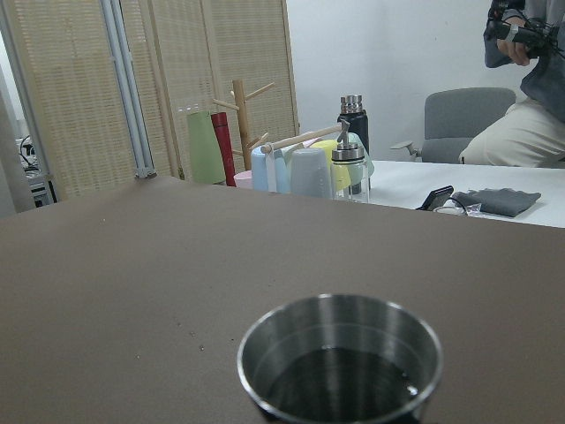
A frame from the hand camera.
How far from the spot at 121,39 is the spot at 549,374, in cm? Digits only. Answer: 87.7
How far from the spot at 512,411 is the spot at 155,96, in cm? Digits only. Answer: 144.1
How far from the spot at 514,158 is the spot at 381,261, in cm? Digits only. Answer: 93.0
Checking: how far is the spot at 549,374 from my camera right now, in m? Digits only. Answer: 0.233
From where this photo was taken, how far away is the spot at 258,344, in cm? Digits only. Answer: 10.7
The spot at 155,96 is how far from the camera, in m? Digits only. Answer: 1.434
